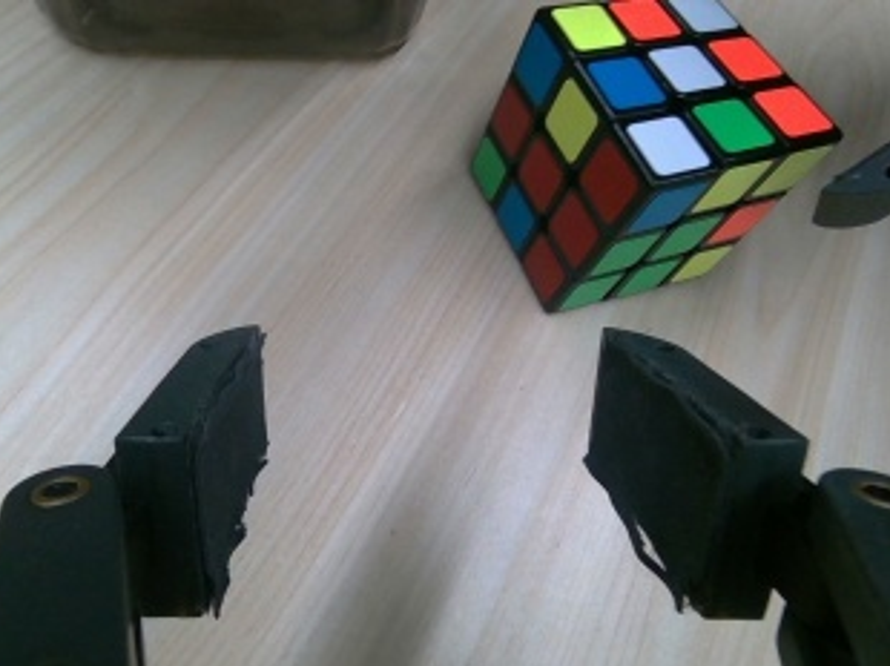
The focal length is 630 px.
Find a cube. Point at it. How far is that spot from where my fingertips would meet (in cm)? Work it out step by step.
Where the fingertips would meet: at (432, 386), depth ≈ 11.4 cm
Cube: at (644, 147), depth ≈ 13.2 cm
Ahead = object depth - fingertip depth = 13.2 - 11.4 = 1.8 cm
Right of the fingertips ≈ 4.7 cm
Down from the fingertips ≈ -5.0 cm
Total distance = sqrt(ahead^2 + right^2 + down^2) = sqrt(1.8^2 + 4.7^2 + (-5.0)^2) = 7.1 cm
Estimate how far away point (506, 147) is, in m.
0.173
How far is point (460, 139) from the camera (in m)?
0.206
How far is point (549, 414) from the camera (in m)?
0.163
